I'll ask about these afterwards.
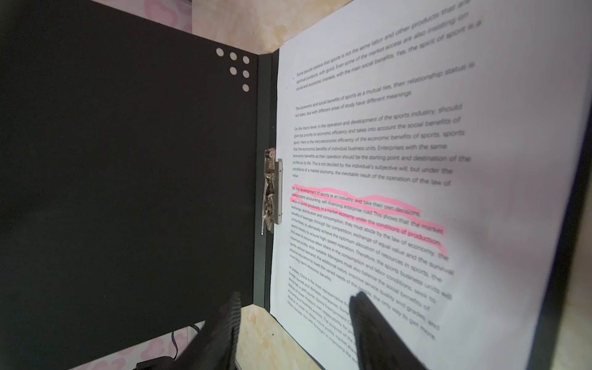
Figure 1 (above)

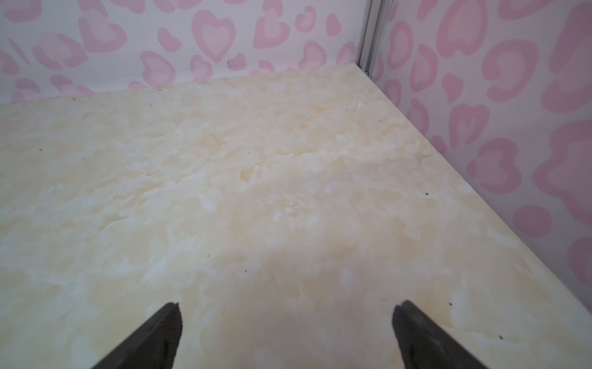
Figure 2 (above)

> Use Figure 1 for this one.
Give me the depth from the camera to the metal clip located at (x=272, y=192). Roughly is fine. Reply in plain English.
That's 252 millimeters.
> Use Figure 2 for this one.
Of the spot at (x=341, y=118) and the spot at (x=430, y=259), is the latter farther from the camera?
No.
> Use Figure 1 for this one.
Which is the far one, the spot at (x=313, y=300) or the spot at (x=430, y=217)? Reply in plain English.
The farther one is the spot at (x=313, y=300).
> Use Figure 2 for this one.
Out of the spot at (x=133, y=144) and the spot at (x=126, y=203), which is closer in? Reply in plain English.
The spot at (x=126, y=203) is nearer.
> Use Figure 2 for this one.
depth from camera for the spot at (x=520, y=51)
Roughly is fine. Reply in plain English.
Around 251 millimeters.
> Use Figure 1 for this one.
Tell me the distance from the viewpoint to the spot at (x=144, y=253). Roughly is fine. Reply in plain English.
Depth: 198 millimeters.
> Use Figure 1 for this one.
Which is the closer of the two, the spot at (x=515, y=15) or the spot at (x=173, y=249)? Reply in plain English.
Pretty sure it's the spot at (x=515, y=15).
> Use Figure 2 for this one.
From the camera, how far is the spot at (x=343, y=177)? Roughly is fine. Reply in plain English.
The camera is 257 millimeters from the spot at (x=343, y=177).
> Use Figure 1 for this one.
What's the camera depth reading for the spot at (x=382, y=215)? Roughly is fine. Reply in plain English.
Roughly 148 millimeters.
